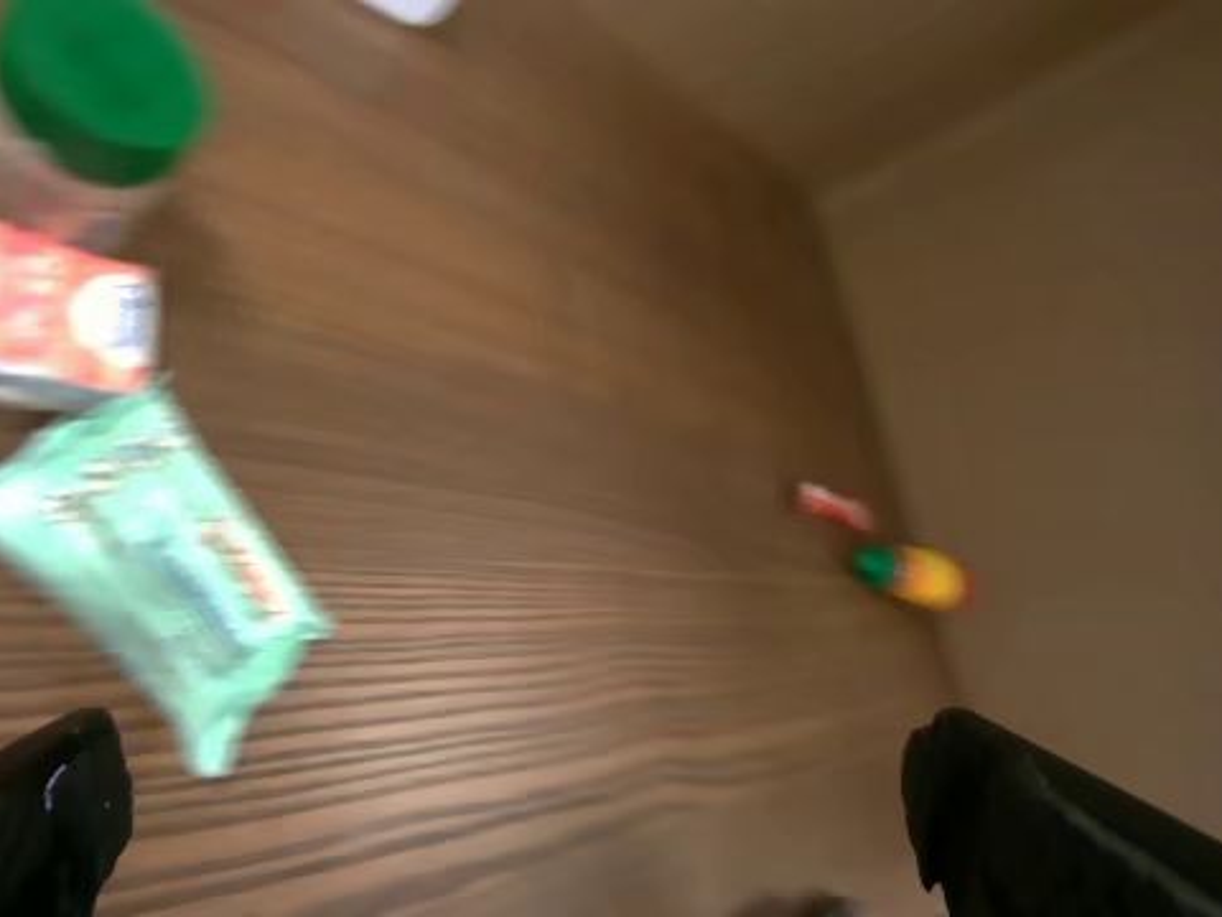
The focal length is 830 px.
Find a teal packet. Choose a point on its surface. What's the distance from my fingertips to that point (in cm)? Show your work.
Where the fingertips would meet: at (520, 753), depth ≈ 9.5 cm
Teal packet: at (110, 513), depth ≈ 27.4 cm
Ahead = object depth − fingertip depth = 27.4 − 9.5 = 17.9 cm
Right of the fingertips ≈ -13.8 cm
Down from the fingertips ≈ -1.6 cm
Total distance = √(ahead² + right² + down²) = √(17.9² + (-13.8)² + (-1.6)²) = 22.7 cm
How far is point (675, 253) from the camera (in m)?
0.705
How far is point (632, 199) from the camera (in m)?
0.681
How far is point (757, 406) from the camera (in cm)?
72.6
